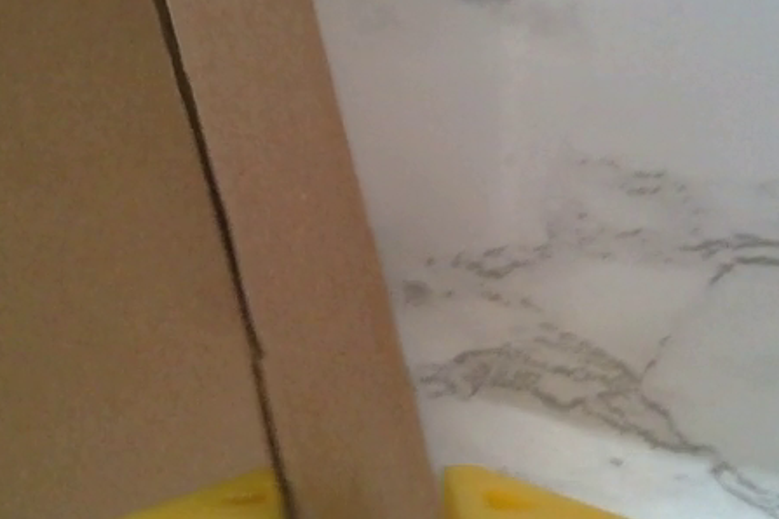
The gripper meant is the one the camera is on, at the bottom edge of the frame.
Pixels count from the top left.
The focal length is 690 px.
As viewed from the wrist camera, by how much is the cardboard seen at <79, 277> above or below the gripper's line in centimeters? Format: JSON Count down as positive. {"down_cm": -1.1}
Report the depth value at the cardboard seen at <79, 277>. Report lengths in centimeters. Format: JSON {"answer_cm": 12.8}
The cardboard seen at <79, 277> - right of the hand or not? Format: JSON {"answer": false}
